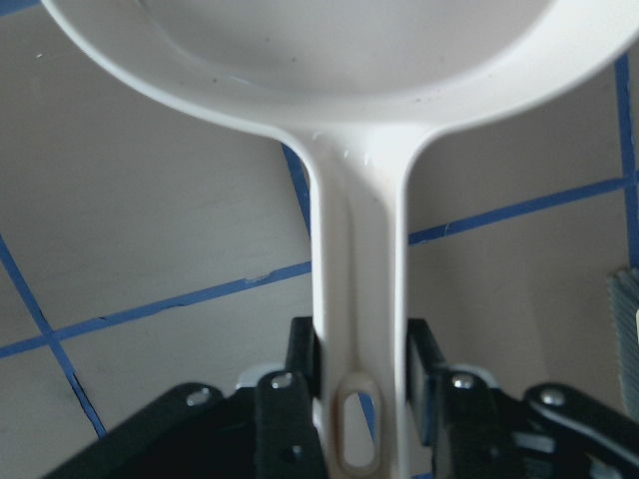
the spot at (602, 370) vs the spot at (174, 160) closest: spot at (174, 160)
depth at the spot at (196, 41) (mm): 179
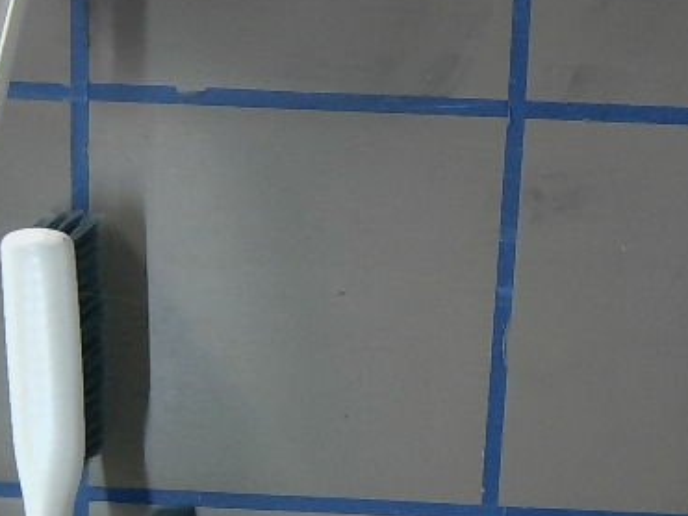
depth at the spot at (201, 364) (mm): 510
